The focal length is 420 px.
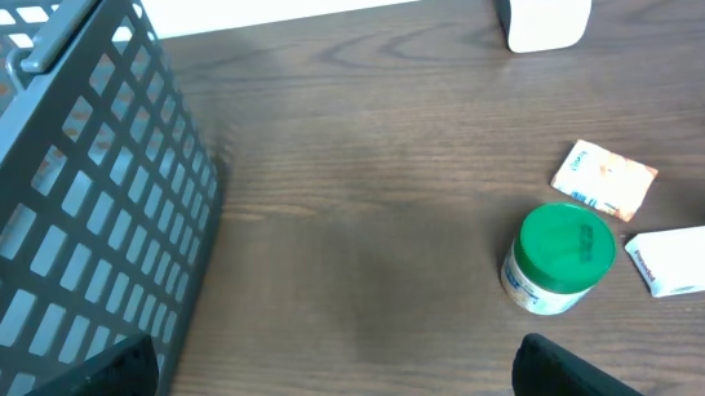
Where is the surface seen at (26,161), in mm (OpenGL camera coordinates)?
(-151, 17, -186)

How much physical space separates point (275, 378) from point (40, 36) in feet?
1.004

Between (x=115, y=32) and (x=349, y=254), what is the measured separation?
0.893 ft

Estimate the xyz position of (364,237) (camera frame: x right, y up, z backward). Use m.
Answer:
(0.012, -0.041, -0.430)

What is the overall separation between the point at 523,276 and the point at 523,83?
275mm

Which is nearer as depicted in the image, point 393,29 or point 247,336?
point 247,336

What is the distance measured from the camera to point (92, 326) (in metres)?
0.249

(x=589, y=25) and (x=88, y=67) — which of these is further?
(x=589, y=25)

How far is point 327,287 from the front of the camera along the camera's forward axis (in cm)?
40.7

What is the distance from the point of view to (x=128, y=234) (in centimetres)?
28.1

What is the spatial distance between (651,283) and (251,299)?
14.02 inches

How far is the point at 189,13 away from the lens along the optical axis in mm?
630

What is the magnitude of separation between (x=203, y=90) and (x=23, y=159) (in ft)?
1.376

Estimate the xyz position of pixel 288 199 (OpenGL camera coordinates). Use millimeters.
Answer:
(-72, -2, -466)

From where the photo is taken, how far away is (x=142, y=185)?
295 millimetres

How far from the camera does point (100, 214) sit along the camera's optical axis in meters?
0.252

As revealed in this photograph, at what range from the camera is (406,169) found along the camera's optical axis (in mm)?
466

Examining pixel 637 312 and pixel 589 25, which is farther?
pixel 589 25

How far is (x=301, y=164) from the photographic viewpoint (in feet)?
1.603

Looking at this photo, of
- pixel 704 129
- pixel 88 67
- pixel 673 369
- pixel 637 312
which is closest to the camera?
pixel 88 67

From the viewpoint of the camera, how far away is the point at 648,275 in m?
0.360

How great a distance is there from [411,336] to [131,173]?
0.264m

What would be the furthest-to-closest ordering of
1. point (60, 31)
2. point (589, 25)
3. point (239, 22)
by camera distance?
point (239, 22)
point (589, 25)
point (60, 31)
